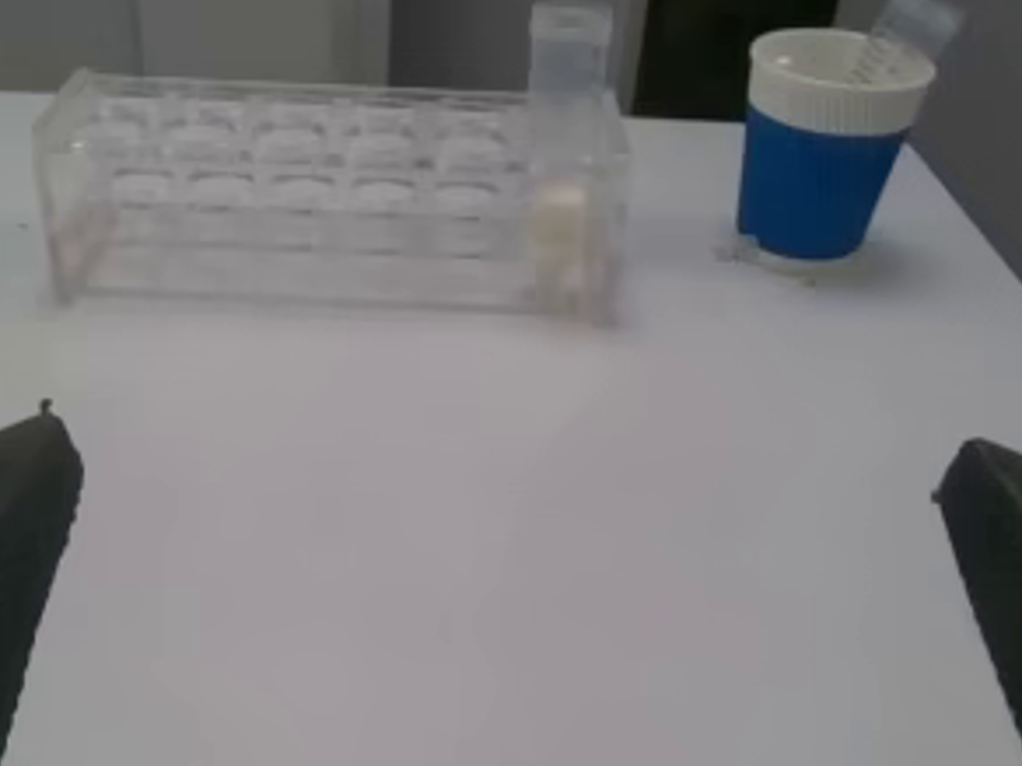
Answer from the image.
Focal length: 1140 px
Compute the depth of the blue-banded paper cup at [838, 96] in camera coordinates. (Unit: metres)
0.466 m
Longest side of the blue-banded paper cup at [838, 96] — how long, in metres?
0.102 m
Before the grasp: does the blue-banded paper cup at [838, 96] fit within a 0.08 m grip aperture?
Yep
